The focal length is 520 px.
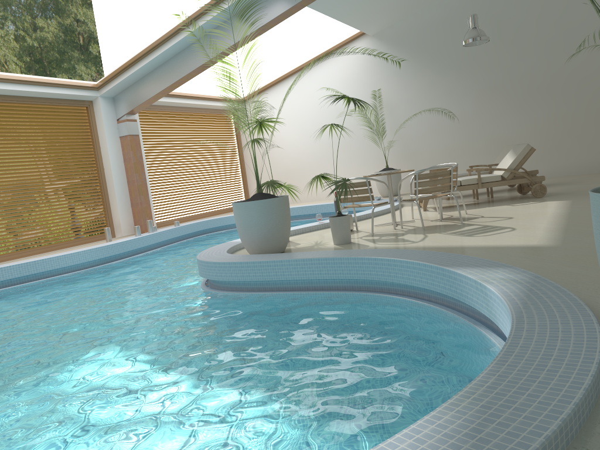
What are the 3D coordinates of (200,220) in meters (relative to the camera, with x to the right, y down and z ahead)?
(-2.38, -0.12, 12.44)

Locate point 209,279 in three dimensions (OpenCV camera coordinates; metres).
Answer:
(-0.98, 0.59, 5.62)

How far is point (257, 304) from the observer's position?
4.75m

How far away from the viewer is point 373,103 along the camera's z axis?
1310 cm

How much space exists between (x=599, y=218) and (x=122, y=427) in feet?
7.87

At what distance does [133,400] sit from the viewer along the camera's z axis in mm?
2928

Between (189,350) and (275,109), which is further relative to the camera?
(275,109)

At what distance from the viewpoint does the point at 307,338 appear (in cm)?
360

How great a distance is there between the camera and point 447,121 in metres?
12.9

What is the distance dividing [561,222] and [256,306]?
3.34m

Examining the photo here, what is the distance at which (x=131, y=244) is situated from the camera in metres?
9.69

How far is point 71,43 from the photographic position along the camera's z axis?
69.1ft

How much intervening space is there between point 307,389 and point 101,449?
3.40 ft

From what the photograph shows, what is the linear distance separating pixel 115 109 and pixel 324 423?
417 inches

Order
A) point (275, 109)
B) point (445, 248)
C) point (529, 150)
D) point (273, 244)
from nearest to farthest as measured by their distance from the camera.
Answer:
point (445, 248) < point (273, 244) < point (529, 150) < point (275, 109)

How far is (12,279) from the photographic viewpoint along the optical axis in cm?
801

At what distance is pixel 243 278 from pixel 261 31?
5991mm

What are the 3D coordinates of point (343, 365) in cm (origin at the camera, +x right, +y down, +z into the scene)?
(25, 82, 302)

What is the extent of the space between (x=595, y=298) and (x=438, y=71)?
1101 centimetres

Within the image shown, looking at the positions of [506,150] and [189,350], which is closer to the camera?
[189,350]

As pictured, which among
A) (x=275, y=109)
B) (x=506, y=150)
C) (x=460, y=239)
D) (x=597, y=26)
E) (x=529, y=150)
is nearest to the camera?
(x=460, y=239)

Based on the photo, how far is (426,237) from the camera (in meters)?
5.68
